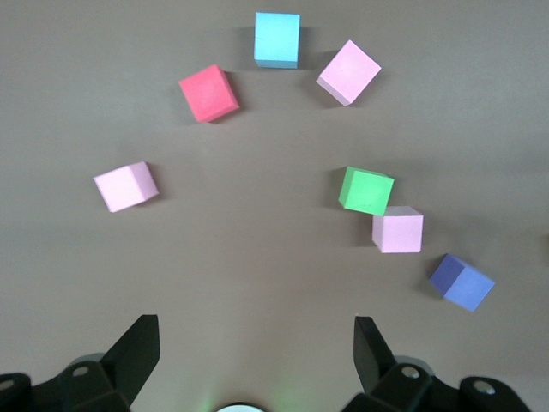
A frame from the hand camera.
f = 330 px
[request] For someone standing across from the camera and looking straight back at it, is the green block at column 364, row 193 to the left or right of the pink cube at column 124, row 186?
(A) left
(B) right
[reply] A
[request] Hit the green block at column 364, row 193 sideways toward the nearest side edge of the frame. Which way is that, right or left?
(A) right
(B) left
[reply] A
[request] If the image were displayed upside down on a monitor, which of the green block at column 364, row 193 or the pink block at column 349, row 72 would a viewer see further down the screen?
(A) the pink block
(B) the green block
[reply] A
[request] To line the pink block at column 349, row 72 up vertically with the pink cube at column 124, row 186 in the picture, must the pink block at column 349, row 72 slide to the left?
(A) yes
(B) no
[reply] A
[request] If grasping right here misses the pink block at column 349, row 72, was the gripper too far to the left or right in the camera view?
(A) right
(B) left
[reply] B
